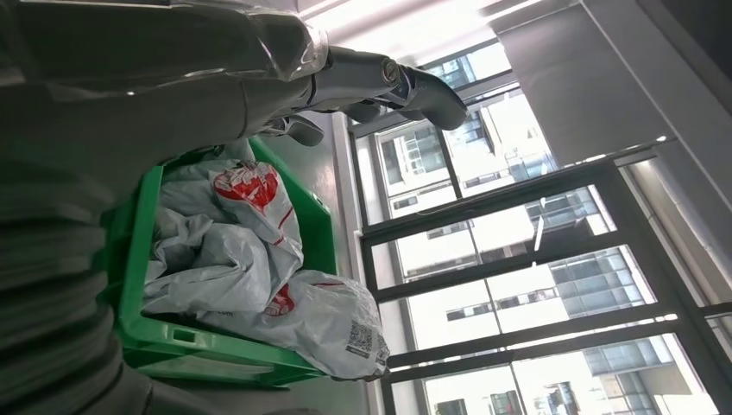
How far into the scene is the spot at (123,316), counting from the camera? In meters, please. Digits only. 0.268
